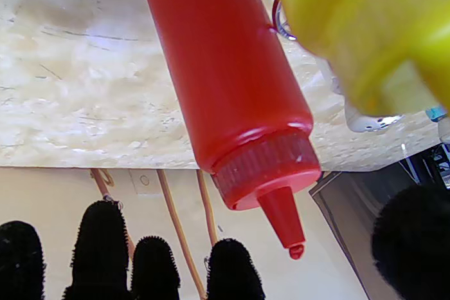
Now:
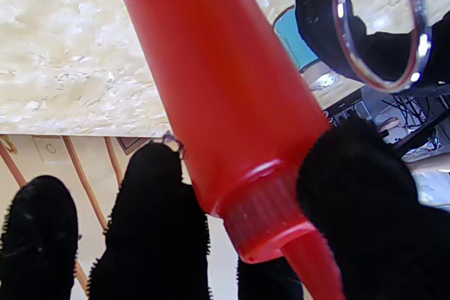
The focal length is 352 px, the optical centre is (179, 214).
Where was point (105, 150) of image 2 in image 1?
[196, 183]
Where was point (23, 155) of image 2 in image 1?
[118, 187]
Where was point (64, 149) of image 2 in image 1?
[157, 181]
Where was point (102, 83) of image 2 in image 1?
hidden
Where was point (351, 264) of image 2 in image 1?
on the gripper
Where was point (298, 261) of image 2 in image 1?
on the gripper
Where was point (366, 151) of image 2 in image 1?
on the gripper
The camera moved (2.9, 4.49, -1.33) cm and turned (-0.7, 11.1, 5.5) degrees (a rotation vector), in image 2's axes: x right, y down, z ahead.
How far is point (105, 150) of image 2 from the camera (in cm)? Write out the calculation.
Match in image 1: (196, 183)
Lens distortion: small
Without the rotation = (196, 183) rotated by (0.7, -11.1, -5.5) degrees = (124, 180)
Disparity in y = 180 - 150 = 30 px
Pixels from centre = 180 - 214 = -34 px
Depth = (focal length * move down - pixels from centre * move ahead) / disparity = (352 * 4.49 - (-34) * (-1.33)) / 30 = (1580.48 - 45.22) / 30 = 1535.26 / 30 = 51.2 cm
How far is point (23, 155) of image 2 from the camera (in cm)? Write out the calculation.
Match in image 1: (118, 187)
Lens distortion: small
Without the rotation = (118, 187) rotated by (0.7, -11.1, -5.5) degrees = (42, 191)
Disparity in y = 191 - 155 = 36 px
Pixels from centre = 191 - 214 = -23 px
Depth = (focal length * move down - pixels from centre * move ahead) / disparity = (352 * 4.49 - (-23) * (-1.33)) / 36 = (1580.48 - 30.59) / 36 = 1549.89 / 36 = 43.1 cm
